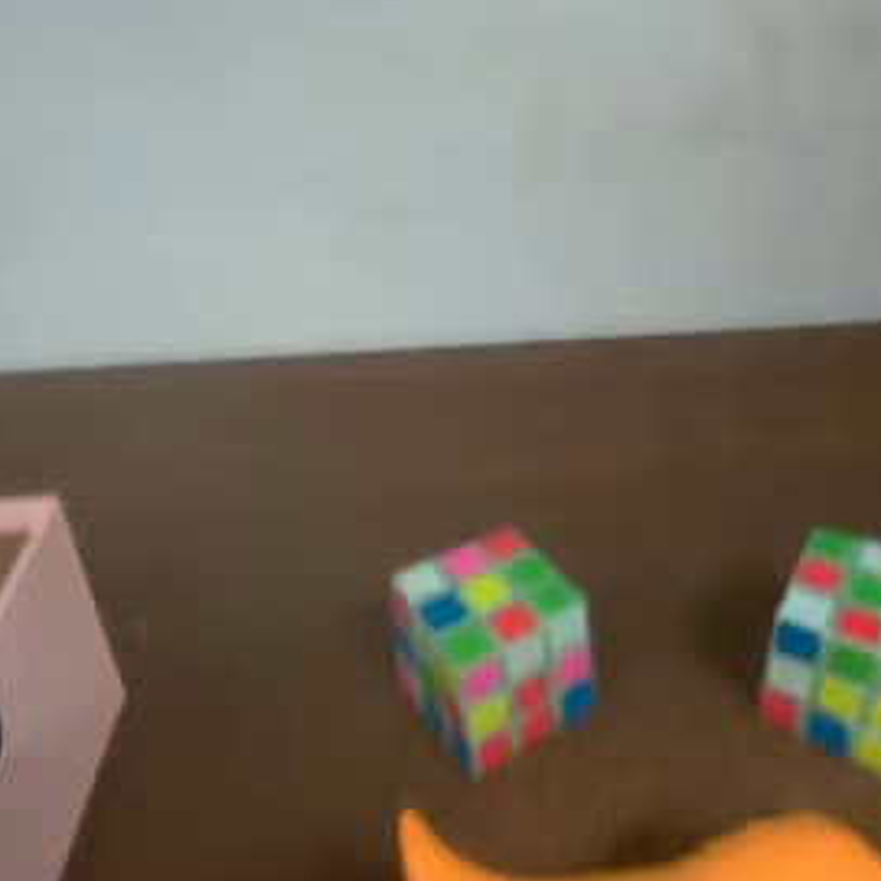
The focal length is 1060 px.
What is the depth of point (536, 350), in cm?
66.5
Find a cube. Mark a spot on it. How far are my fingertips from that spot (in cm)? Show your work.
Where the fingertips would meet: pixel (500, 685), depth ≈ 9.5 cm
Cube: pixel (494, 631), depth ≈ 37.8 cm
Ahead = object depth − fingertip depth = 37.8 − 9.5 = 28.3 cm
Right of the fingertips ≈ -0.3 cm
Down from the fingertips ≈ 8.5 cm
Total distance = √(ahead² + right² + down²) = √(28.3² + (-0.3)² + 8.5²) = 29.6 cm
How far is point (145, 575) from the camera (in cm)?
49.8
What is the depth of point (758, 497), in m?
0.52
